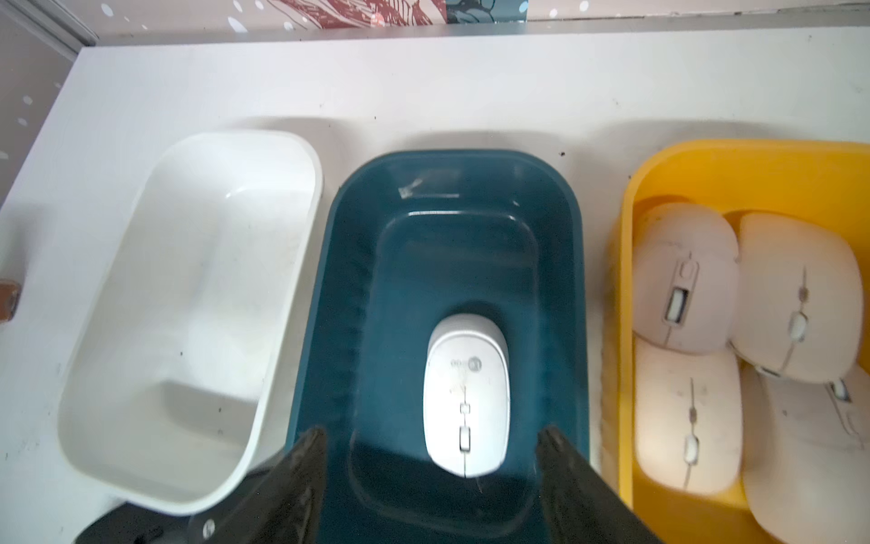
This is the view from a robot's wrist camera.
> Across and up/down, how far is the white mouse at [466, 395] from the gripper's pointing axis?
right 2.1 cm, then down 7.2 cm
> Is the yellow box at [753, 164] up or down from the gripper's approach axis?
up
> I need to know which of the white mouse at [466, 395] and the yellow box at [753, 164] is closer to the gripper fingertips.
white mouse
